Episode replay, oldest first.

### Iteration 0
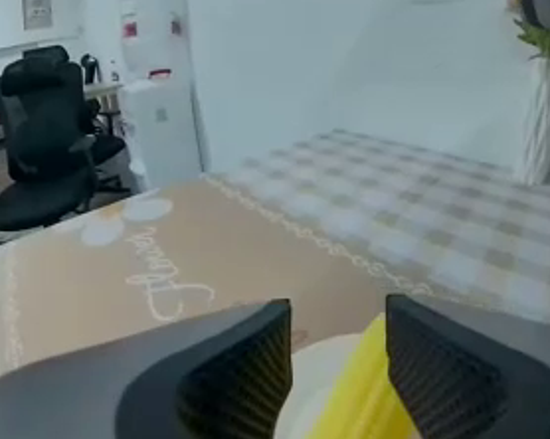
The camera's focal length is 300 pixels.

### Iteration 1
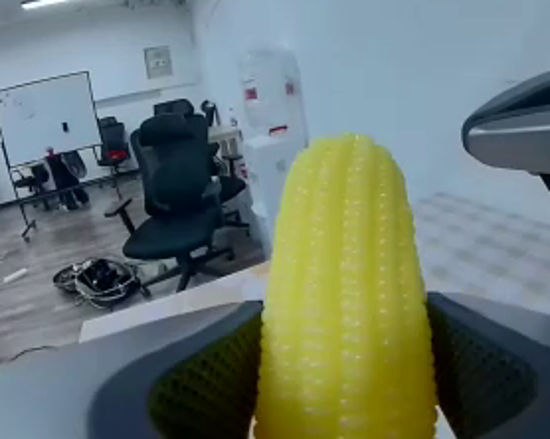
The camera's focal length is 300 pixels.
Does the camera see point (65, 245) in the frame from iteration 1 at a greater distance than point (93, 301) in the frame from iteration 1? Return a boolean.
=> True
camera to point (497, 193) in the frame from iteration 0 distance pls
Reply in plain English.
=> That's 377 millimetres.
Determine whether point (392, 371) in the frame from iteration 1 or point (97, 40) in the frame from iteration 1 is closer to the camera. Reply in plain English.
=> Point (392, 371) in the frame from iteration 1, I think.
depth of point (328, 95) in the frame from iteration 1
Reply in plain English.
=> Estimated at 1207 millimetres.
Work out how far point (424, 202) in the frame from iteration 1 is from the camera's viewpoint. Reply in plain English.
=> 727 millimetres from the camera.
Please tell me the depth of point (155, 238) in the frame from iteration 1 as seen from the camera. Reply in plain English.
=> About 1692 millimetres from the camera.
